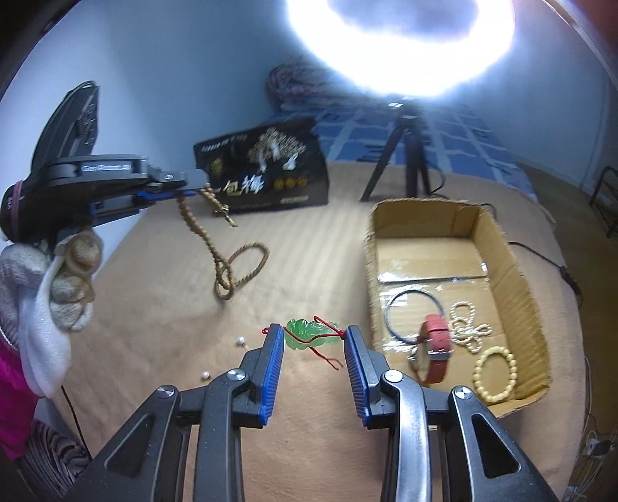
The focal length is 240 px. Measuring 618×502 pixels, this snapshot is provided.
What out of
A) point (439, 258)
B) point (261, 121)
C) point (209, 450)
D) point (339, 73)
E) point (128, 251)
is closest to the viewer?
point (209, 450)

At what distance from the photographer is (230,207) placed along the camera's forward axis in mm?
423

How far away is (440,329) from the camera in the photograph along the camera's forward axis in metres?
0.172

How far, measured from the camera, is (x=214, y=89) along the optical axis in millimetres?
629

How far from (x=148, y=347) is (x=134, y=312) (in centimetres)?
9.0

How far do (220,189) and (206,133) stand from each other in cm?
48.1

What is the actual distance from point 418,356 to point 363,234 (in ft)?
0.645

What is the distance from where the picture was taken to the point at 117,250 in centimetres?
46.0

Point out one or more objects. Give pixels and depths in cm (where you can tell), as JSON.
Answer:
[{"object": "tripod", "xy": [409, 154], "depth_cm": 27.1}, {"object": "red-strap watch", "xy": [436, 343], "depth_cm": 16.4}, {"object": "cardboard box", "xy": [513, 270], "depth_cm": 19.8}, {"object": "black printed bag", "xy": [267, 170], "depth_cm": 37.2}, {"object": "green jade pendant", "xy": [309, 334], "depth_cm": 14.0}, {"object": "beads", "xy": [216, 254]}]

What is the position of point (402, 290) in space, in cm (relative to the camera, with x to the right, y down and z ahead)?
(10.9, 2.6, 26.8)

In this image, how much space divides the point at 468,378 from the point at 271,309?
242 mm

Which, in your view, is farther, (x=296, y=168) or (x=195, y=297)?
(x=296, y=168)

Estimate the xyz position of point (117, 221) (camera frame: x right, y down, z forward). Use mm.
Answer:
(-511, -124, 464)

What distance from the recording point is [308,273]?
1.037 feet

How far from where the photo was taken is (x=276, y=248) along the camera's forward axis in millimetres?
357

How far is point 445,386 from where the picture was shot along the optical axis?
0.611 ft

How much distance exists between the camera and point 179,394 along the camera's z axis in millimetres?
62

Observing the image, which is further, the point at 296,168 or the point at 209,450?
the point at 296,168
